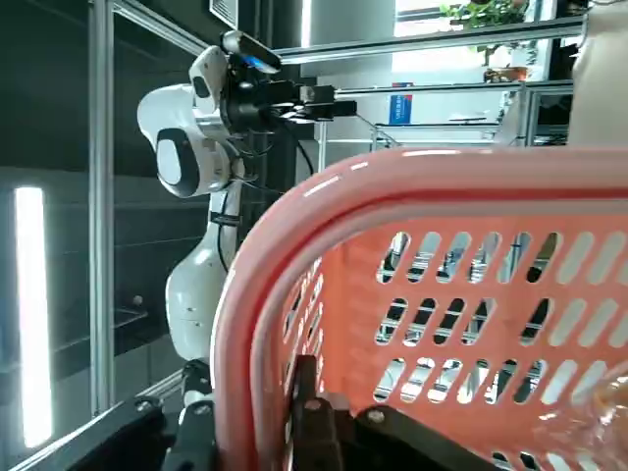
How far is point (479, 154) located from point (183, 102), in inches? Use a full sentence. Point (479, 154) and point (183, 102) sit about 19.7 in from each other.
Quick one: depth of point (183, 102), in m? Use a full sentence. From the lens, point (183, 102) is about 0.504 m away.
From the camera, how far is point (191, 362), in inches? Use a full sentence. The estimated depth of point (191, 362) from the camera is 25.8 in.
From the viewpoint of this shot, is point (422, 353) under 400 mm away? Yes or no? yes
